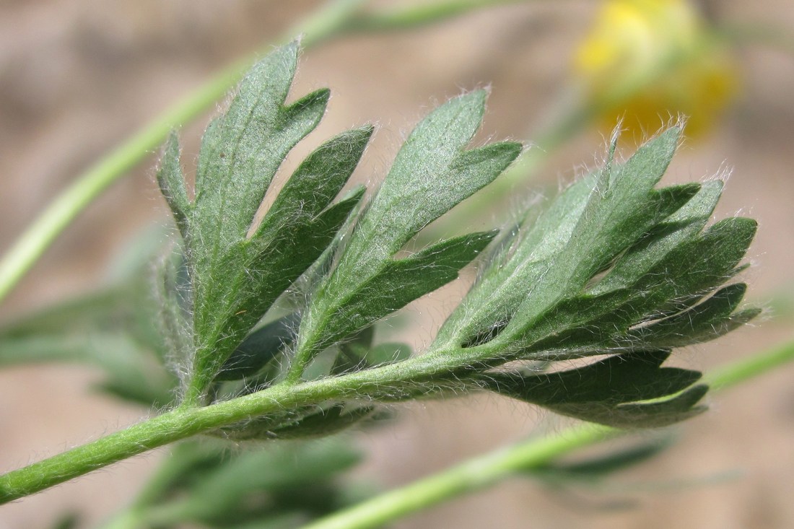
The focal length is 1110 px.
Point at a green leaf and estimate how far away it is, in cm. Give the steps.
Pixel: (234, 202)
Edges: (193, 399), (294, 46)
Size in the image = √((294 − 193)² + (399 − 46)²) = 367 px
Actual size ≈ 1.8 cm
Depth = focal length × actual size ÷ size in the image = 1110 × 1.8 ÷ 367 = 5.4 cm
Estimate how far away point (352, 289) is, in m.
0.054
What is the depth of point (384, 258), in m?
0.054
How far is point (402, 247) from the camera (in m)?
0.055
